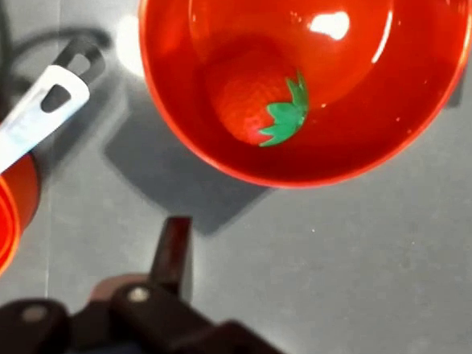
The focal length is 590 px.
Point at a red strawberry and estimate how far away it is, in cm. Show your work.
Position in the image: (260, 100)
Opposite edges: (242, 53), (279, 143)
Span in pixels = sqrt((279 - 242)**2 + (143 - 53)**2) = 97 px
Real span ~ 4.4 cm
Distance = focal length * real span / span in pixels = 590 * 4.4 / 97 = 26.8 cm
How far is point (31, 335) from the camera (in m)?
0.100
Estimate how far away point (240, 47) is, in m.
0.290
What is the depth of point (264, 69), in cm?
25.6
